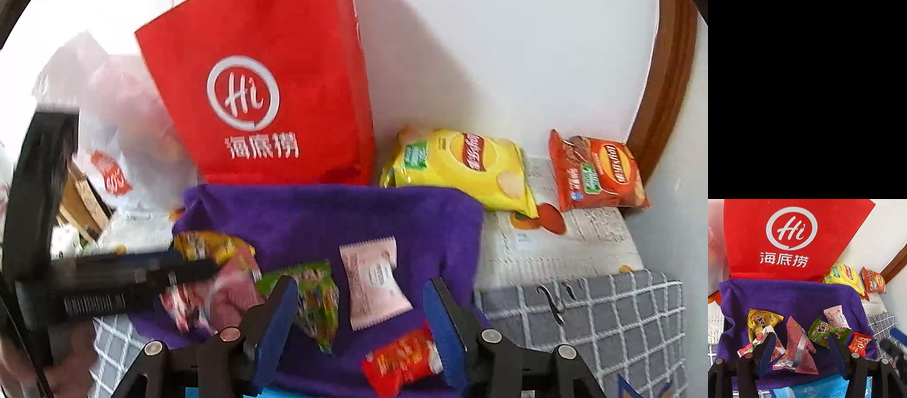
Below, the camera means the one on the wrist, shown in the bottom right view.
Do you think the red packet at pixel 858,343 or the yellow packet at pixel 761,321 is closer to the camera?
The yellow packet
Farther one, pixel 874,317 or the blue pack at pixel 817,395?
Pixel 874,317
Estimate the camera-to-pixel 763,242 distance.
0.154 meters
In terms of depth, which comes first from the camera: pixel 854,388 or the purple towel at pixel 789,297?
Pixel 854,388
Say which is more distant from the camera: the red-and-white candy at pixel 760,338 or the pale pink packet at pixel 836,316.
The pale pink packet
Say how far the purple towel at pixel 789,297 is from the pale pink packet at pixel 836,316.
0.119 meters
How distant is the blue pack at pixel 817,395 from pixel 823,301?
0.218 meters
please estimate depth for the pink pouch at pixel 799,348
0.142 meters
